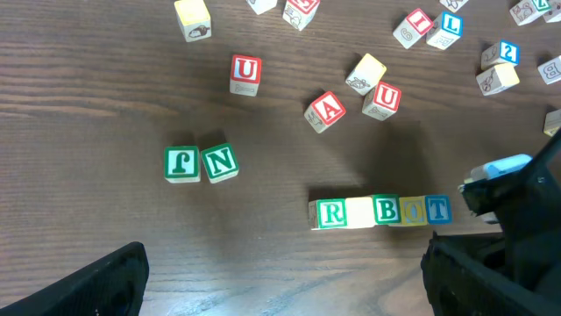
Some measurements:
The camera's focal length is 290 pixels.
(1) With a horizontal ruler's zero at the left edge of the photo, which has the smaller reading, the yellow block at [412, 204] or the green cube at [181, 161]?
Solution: the green cube
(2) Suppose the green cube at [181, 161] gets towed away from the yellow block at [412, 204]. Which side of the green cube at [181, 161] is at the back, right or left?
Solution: right
